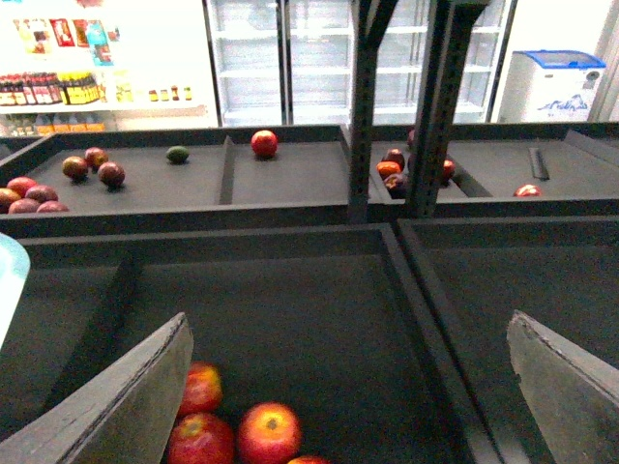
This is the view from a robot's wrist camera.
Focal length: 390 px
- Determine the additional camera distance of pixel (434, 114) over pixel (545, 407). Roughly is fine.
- 27 inches farther.
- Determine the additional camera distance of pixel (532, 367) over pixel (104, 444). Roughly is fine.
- 1 inch farther.
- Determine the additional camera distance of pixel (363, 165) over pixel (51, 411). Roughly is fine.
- 32 inches farther.
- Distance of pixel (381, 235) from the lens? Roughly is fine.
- Approximately 34 inches.
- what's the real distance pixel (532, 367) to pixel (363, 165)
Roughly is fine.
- Estimated: 32 inches.
